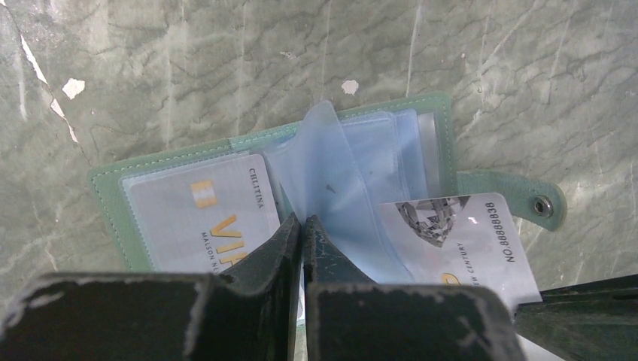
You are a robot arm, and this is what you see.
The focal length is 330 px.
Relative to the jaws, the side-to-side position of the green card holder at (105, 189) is 8.6 centimeters left.
